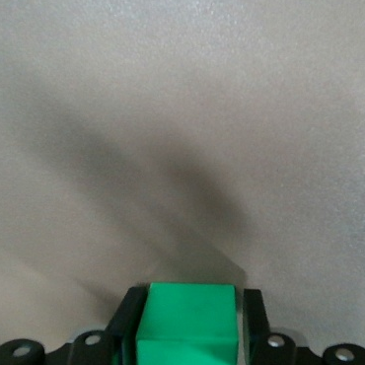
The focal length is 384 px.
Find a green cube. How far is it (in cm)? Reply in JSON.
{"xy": [188, 340], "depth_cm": 11.1}
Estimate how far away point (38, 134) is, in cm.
14.1
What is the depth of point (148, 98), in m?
0.137
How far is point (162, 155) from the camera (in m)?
0.142
